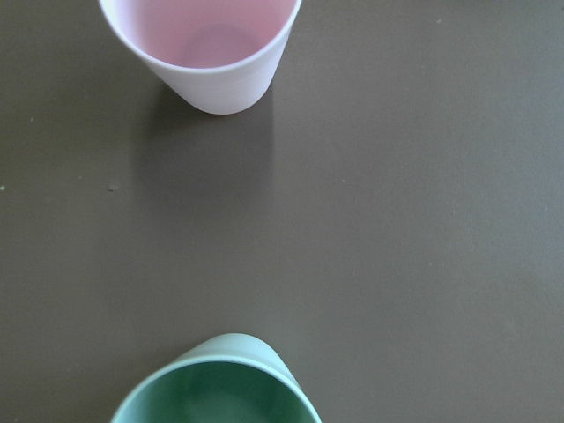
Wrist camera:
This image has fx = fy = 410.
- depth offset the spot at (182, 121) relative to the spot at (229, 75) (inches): 3.0
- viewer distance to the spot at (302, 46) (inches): 9.2
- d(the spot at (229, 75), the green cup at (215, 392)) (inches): 6.3
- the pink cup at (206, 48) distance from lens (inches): 8.9
